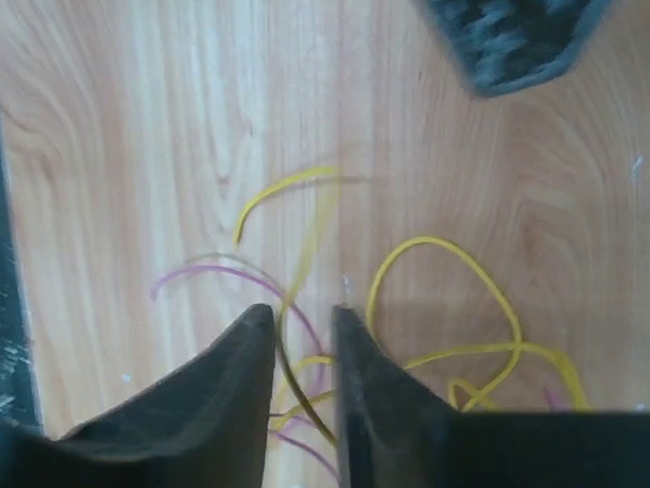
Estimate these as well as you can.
> Which one is deeper in the image, pixel (246, 414) or pixel (252, 167)?
pixel (252, 167)
> Any idea how far pixel (172, 151) is from pixel (439, 282)? [m]
about 0.092 m
> distance from camera to pixel (439, 282)? [m]
about 0.174 m
> What's the depth to pixel (469, 352)? [m]
about 0.176 m
